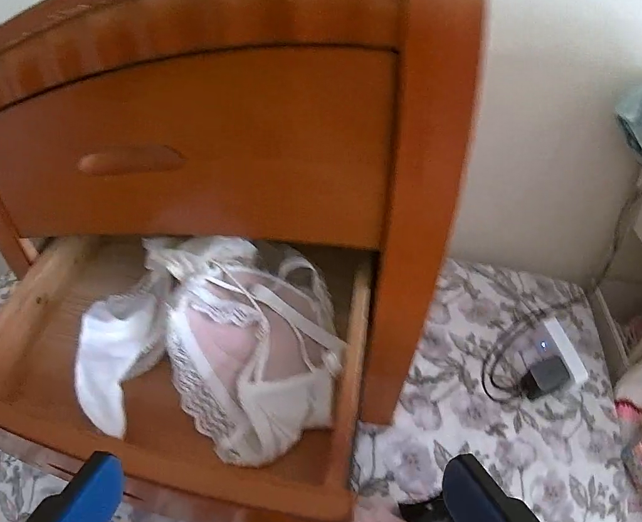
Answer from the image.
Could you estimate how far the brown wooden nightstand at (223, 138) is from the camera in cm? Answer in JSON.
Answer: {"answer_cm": 24.6}
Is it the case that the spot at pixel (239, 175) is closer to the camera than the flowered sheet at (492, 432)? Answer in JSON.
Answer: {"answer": true}
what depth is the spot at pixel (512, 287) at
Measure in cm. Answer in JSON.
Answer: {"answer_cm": 64.3}
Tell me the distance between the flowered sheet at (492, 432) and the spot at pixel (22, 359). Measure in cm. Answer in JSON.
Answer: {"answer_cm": 58.3}
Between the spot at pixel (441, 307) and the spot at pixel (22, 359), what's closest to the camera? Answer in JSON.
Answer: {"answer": "spot at pixel (22, 359)"}
